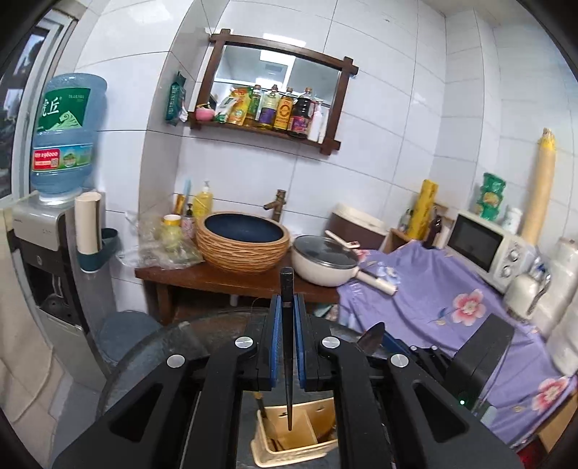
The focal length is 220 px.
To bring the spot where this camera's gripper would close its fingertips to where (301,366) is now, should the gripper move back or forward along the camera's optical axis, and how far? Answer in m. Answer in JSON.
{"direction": "back", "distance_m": 0.059}

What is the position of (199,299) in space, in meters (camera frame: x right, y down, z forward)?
(-0.406, 0.261, 0.930)

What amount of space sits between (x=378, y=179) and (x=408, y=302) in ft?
2.383

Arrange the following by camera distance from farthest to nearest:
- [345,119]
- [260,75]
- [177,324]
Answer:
[345,119] → [260,75] → [177,324]

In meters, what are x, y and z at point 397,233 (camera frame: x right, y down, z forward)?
(0.674, -0.058, 1.263)

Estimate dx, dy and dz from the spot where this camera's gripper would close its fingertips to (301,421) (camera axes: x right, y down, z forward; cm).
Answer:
(1.9, 23.1, 11.9)

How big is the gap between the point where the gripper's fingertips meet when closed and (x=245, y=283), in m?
0.675

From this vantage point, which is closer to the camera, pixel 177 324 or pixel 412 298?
pixel 177 324

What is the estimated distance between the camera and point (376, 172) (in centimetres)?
116.7

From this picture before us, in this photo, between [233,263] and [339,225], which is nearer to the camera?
[233,263]

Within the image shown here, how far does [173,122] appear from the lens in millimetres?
684

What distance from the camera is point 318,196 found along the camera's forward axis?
1.168m

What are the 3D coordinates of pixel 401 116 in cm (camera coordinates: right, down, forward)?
(67.2, -75.3, 104.4)

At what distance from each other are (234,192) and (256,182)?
118 millimetres

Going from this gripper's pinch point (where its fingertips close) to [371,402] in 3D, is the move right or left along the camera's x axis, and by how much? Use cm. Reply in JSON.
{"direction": "right", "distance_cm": 2.4}

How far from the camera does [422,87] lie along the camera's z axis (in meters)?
0.968

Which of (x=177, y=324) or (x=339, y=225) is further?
(x=339, y=225)

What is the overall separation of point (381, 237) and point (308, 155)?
561 millimetres

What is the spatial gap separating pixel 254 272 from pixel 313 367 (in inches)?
30.25

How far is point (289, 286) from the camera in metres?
0.125

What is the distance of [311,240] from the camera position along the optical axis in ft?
3.171

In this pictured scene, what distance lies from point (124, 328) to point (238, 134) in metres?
1.025

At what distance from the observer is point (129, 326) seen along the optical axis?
2.262ft

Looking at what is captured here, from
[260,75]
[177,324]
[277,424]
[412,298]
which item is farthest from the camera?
[260,75]

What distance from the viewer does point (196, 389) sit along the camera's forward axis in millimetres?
66

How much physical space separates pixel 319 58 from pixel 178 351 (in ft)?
4.335

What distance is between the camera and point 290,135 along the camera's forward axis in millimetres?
929
